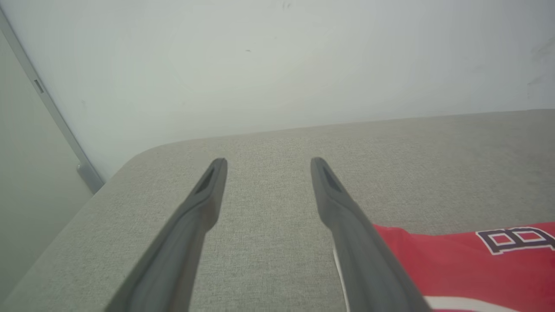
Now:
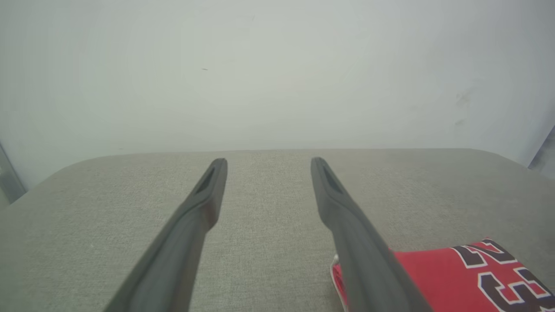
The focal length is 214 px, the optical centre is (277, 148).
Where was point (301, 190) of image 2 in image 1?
[366, 163]
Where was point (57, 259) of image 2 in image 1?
[151, 235]
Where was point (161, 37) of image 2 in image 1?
[205, 22]
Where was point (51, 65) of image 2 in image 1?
[110, 64]
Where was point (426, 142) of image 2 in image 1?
[494, 104]
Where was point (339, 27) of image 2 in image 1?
out of view
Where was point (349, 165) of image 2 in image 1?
[413, 135]
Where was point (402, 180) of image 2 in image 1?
[479, 147]
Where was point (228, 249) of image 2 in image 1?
[304, 222]
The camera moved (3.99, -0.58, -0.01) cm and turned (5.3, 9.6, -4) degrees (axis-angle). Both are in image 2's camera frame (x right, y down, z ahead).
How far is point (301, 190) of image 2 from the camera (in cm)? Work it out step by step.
Same point in image 1: (366, 163)
Lens distortion: small
Corrected for the turn = (366, 163) rotated by (-5.3, -9.6, 4) degrees = (325, 187)
Shift in x = 325 - 301 = 24 px
Pixels from centre = 325 - 277 = 48 px
Depth = (focal length * move right - pixels from centre * move ahead) / shift = (214 * 3.99 - 48 * (-0.01)) / 24 = (853.86 - (-0.48)) / 24 = 854.34 / 24 = 35.6 cm
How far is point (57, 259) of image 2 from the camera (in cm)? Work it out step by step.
Same point in image 1: (151, 235)
Lens distortion: too large to triangulate
Estimated depth ~ 22.3 cm
